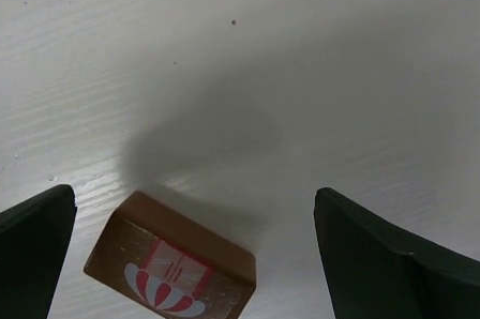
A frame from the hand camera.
(1) Give me the range from the camera to the brown block at pixel (x=169, y=267).
A) 15.5 cm
B) 5.6 cm
C) 11.0 cm
D) 7.9 cm
Solution: A) 15.5 cm
(2) the brown block at pixel (x=169, y=267) how wide
A) 3.8 cm
B) 1.9 cm
Solution: A) 3.8 cm
(3) real length of the brown block at pixel (x=169, y=267)?
A) 5.9 cm
B) 11.8 cm
Solution: A) 5.9 cm
